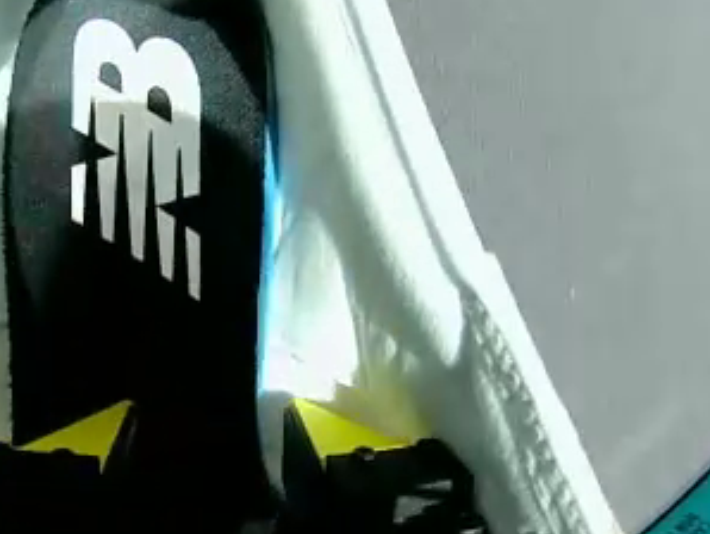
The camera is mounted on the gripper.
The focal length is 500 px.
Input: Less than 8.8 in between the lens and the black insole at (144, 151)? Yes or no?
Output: yes
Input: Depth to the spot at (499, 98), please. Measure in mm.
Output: approx. 176 mm
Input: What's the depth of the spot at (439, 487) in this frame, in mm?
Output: approx. 76 mm
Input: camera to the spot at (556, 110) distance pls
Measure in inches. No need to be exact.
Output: approx. 7 in
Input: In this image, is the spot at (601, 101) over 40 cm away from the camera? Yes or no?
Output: no
